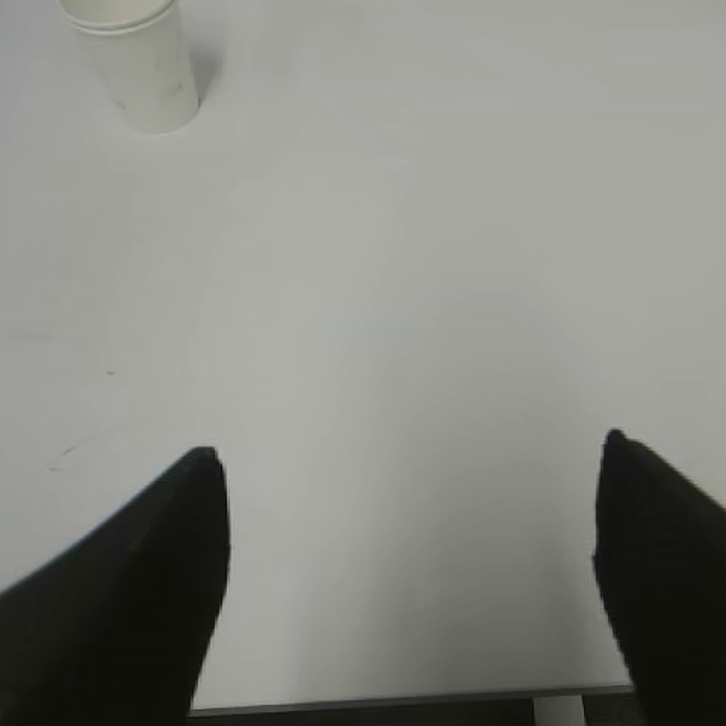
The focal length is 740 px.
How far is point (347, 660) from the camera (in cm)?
31.2
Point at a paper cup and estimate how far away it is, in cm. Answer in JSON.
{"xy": [135, 61], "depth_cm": 45.8}
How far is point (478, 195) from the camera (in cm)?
46.7
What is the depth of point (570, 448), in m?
0.37
